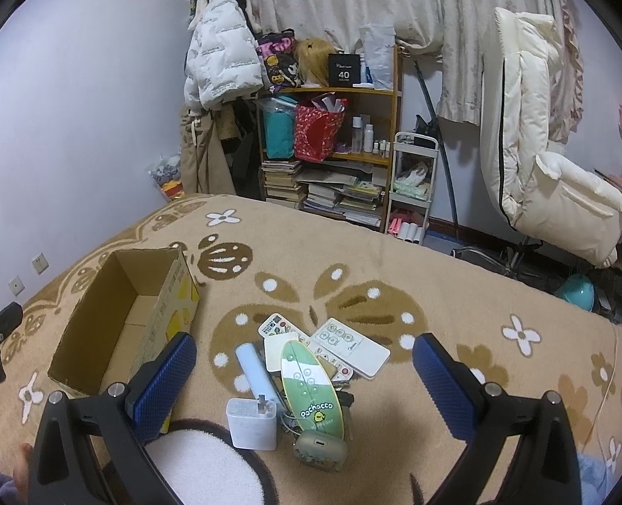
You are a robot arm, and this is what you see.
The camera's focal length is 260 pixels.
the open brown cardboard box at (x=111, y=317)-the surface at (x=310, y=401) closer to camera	The surface at (x=310, y=401)
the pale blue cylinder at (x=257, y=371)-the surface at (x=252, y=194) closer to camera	The pale blue cylinder at (x=257, y=371)
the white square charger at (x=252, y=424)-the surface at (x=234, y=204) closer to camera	The white square charger at (x=252, y=424)
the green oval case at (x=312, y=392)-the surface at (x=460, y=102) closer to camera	The green oval case at (x=312, y=392)
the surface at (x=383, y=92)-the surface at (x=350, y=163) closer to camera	The surface at (x=383, y=92)
